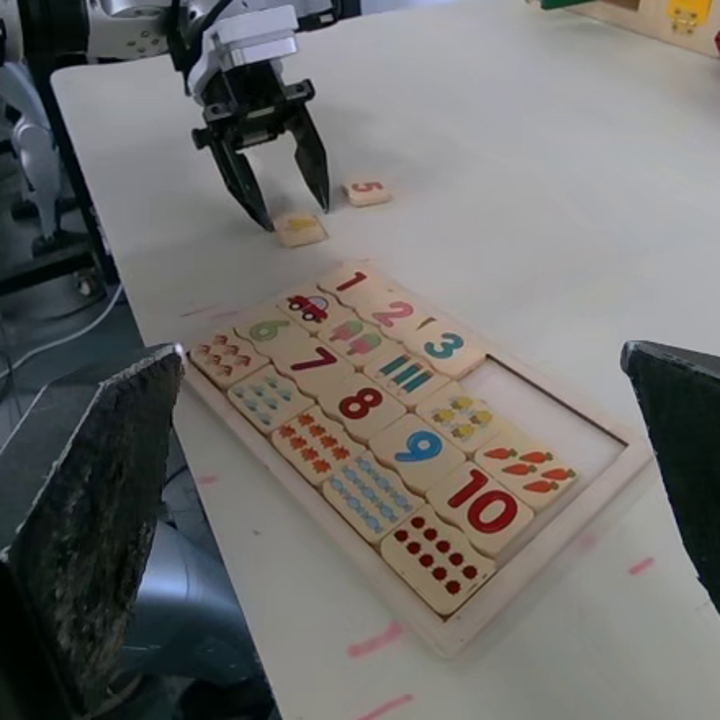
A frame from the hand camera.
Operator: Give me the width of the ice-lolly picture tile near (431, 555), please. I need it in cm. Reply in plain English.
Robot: The real-world width of the ice-lolly picture tile near (431, 555) is close to 3.7 centimetres.
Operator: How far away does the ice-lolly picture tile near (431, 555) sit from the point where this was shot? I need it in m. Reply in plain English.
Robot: From the viewpoint of this photo, the ice-lolly picture tile near (431, 555) is 0.234 metres away.
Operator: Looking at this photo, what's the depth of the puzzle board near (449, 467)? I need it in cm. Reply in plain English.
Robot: Measured from the camera, the puzzle board near (449, 467) is 26.3 centimetres away.
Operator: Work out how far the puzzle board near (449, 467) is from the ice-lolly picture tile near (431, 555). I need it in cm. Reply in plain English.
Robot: Taking depth into account, the puzzle board near (449, 467) and the ice-lolly picture tile near (431, 555) are 4.1 centimetres apart.
